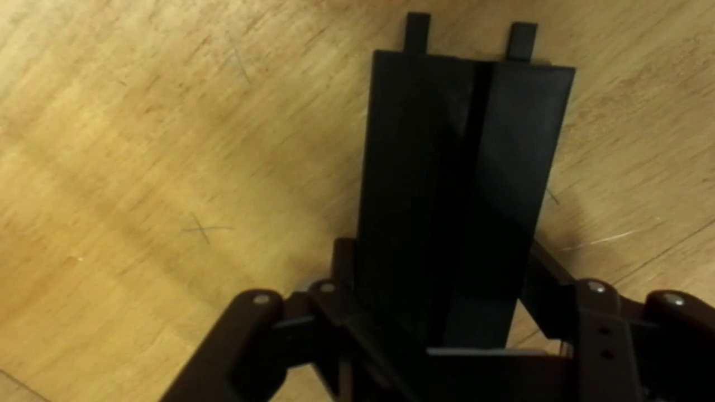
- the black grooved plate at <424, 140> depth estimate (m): 0.128
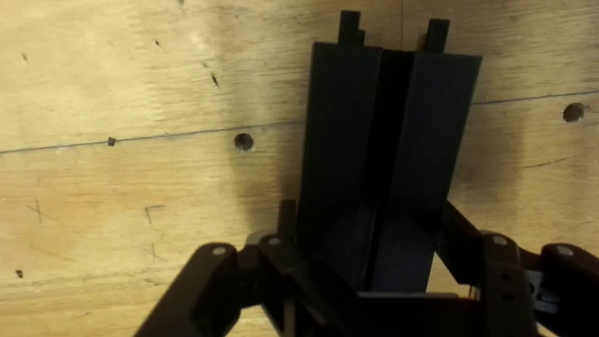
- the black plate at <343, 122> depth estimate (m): 0.130
